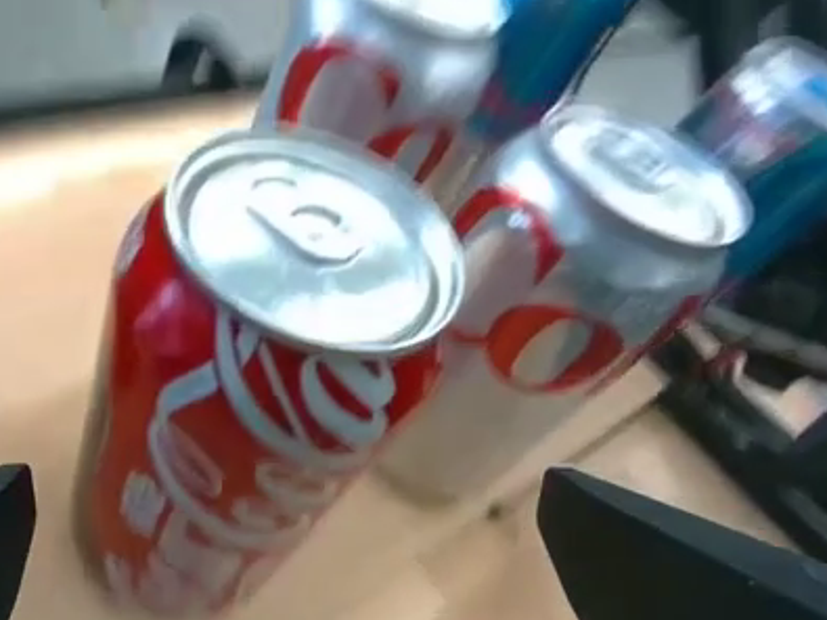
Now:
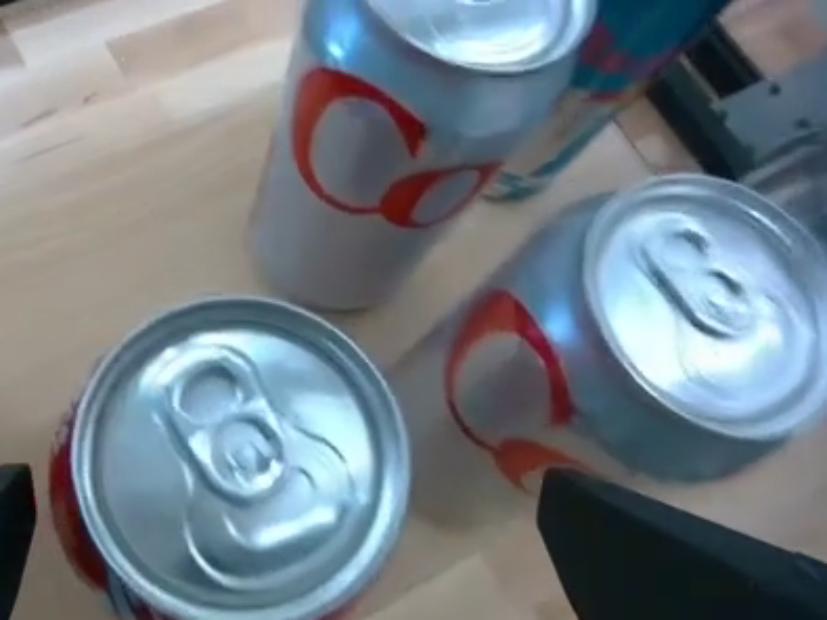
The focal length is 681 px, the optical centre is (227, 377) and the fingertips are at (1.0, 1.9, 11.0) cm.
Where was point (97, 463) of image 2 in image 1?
[185, 222]
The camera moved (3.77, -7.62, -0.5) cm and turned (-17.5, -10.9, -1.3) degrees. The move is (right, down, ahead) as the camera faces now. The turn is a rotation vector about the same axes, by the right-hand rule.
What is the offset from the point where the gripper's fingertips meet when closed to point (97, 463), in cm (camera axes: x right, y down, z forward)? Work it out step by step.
Same point in image 1: (185, 222)
Lens distortion: small
Corrected for the turn = (185, 222) rotated by (17.5, 10.9, 1.3) degrees = (326, -24)
Disparity in y = -24 - 463 = -487 px
Pixels from centre = -24 - 377 = -401 px
Depth = (focal length * move down - pixels from centre * move ahead) / disparity = (681 * (-7.62) - (-401) * (-0.5)) / (-487) = (-5189.22 - 200.5) / (-487) = -5389.72 / (-487) = 11.1 cm
Right of the camera = (x - centre x) * depth / focal length = (97 - 227) * 11.1 / 681 = -2.1 cm
Down from the camera = (y - centre y) * depth / focal length = (463 - 377) * 11.1 / 681 = 1.4 cm
From the fingertips = (right, down, depth) - fingertips = (-2.1, 1.4, 11.1) - (1.0, 1.9, 11.0) = (-3.1, -0.5, 0.1) cm
Between the fingers? maybe
